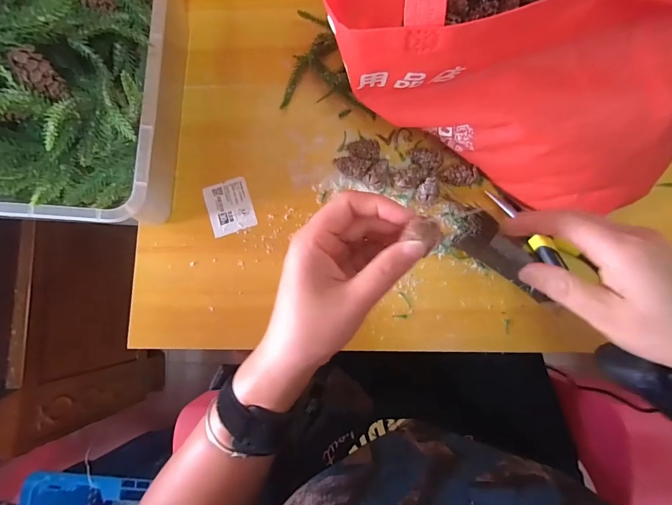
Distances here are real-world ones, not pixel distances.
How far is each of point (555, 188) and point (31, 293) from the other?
0.68 meters

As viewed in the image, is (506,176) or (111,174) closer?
(111,174)

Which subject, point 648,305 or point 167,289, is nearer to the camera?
point 648,305

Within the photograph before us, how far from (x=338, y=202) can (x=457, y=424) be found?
386mm

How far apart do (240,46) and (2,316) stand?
49.0 cm

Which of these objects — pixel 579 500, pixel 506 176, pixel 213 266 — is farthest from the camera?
pixel 213 266

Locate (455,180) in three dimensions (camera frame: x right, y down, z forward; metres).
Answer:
(0.124, -0.075, 0.376)

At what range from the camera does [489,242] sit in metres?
0.36

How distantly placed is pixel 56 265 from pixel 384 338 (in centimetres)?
54.8

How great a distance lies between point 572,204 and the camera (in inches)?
13.48

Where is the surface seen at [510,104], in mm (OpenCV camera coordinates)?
(139, -118, 287)

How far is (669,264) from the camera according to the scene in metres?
0.20

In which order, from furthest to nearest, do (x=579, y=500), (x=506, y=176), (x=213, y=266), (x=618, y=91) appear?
(x=213, y=266), (x=506, y=176), (x=618, y=91), (x=579, y=500)

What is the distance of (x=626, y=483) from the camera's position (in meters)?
0.35

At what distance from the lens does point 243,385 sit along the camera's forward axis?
0.23 metres

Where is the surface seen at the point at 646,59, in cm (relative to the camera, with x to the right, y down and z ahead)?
(24.3, -15.1, 28.2)

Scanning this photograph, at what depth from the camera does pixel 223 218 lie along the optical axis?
398mm

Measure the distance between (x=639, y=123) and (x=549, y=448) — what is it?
1.181ft

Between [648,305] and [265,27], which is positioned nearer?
[648,305]

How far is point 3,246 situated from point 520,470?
2.136 ft

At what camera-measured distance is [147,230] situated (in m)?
0.40

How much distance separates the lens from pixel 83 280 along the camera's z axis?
25.22 inches

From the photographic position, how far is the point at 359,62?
24.7cm
